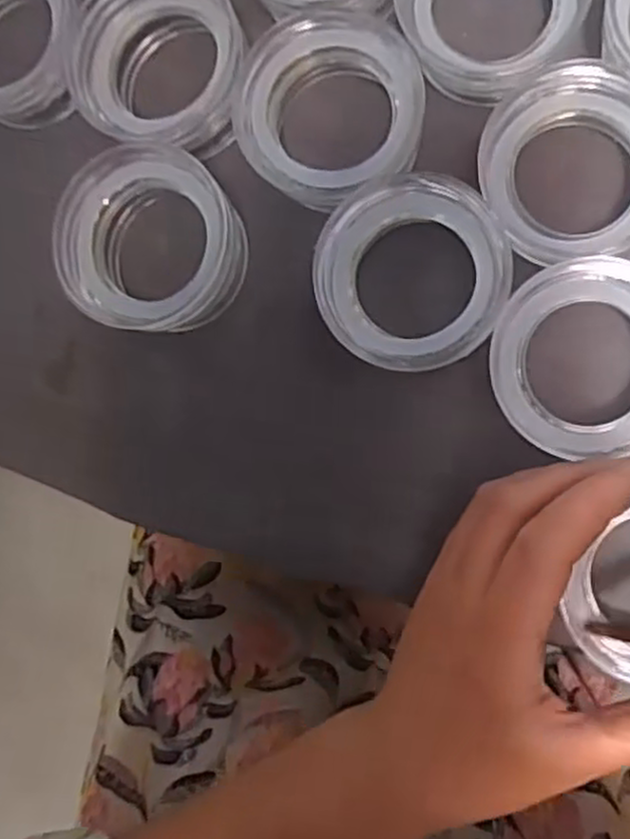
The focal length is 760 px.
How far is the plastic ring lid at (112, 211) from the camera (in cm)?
29.5
